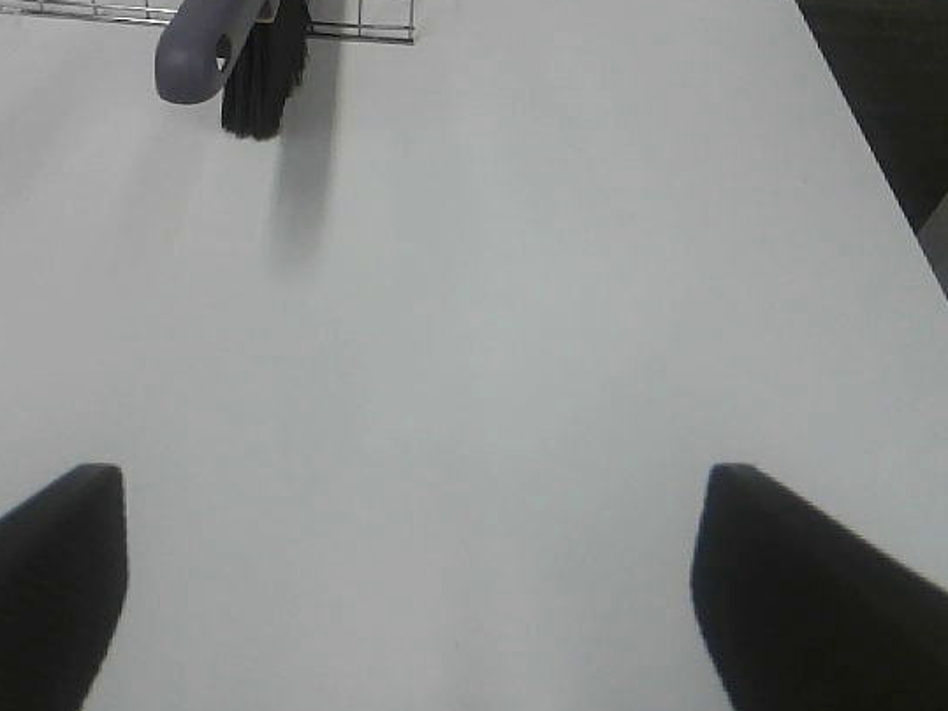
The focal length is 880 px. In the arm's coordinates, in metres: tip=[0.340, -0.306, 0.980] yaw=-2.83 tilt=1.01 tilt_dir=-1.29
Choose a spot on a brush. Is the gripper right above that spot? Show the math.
Brush: at (241, 11)
Spot straight below the gripper: below the image
Offset right in the image ≈ -0.066 m
Offset up in the image ≈ 0.302 m
Image right, in the arm's axes = (cos(yaw), sin(yaw)) = (cos(-2.83), sin(-2.83)) = (-0.952, -0.307)
Image up, in the arm's axes = (-sin(yaw), cos(yaw)) = (0.307, -0.952)
Move = offset right × image right + offset up × image up = -0.066 × (-0.952, -0.307) + 0.302 × (0.307, -0.952) = (0.156, -0.267) m
Target = tip + move = (0.340, -0.306) + (0.156, -0.267) = (0.496, -0.573) m
Length of the move = √(0.156² + (-0.267)²) = 0.309 m
Lined up (within 0.02 m)? 0.309 ≥ 0.02, so no
